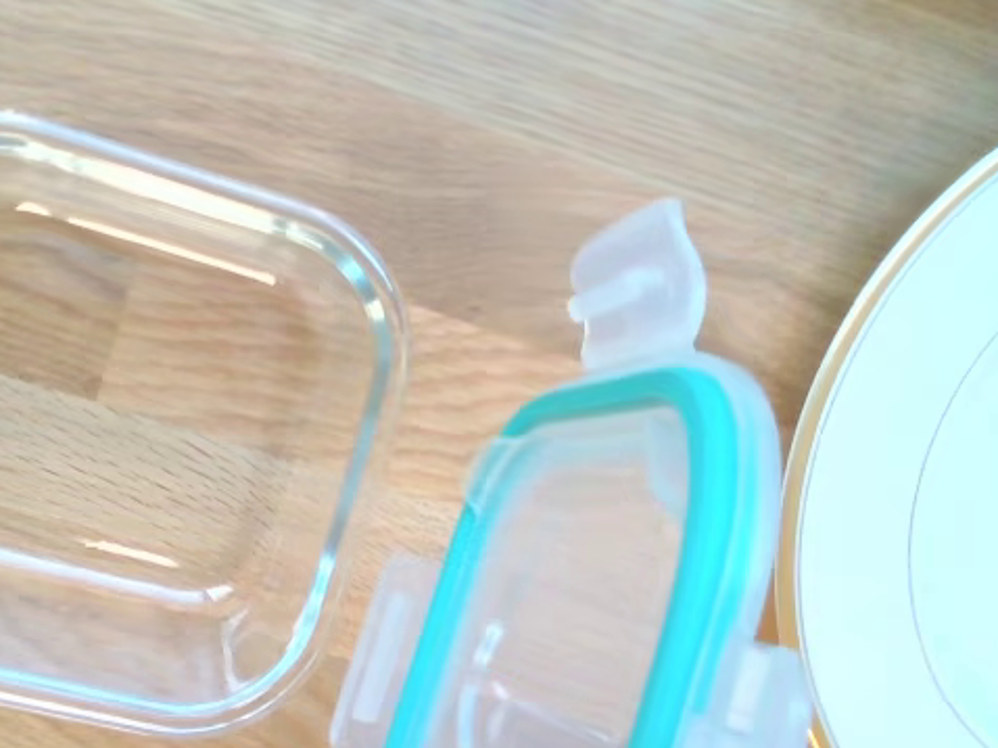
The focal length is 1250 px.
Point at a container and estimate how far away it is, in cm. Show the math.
Location: (92, 423)
Edges: (28, 709), (154, 157)
Size in pixels = √((154 - 28)² + (709 - 157)²) = 566 px
Physical size ≈ 15.4 cm
Distance from the camera = focal length · physical size / size in pixels = 1250 · 15.4 / 566 = 34.0 cm
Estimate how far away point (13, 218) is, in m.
0.322
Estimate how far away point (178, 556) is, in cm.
34.5
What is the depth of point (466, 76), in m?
0.335
